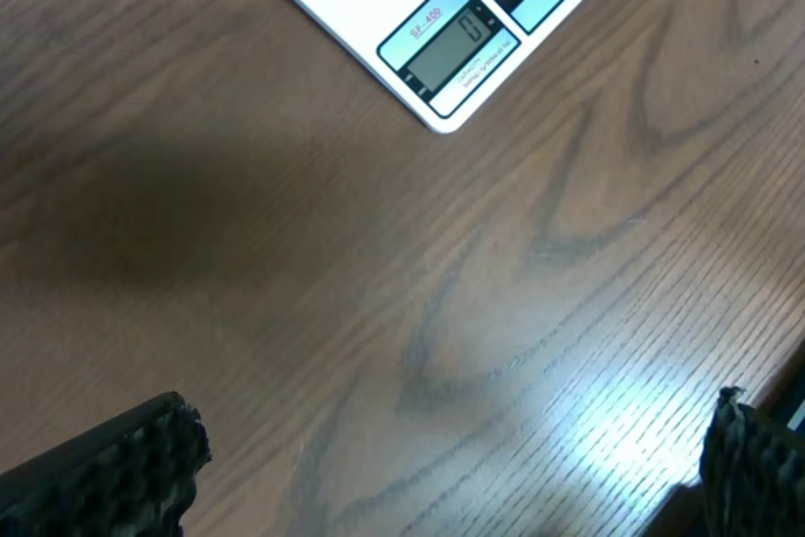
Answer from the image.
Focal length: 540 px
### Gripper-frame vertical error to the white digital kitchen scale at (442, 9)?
up 56 mm

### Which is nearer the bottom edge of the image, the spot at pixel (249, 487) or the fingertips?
the spot at pixel (249, 487)

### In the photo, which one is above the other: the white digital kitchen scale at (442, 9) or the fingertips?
the white digital kitchen scale at (442, 9)

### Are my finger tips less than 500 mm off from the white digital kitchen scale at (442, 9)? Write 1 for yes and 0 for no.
1

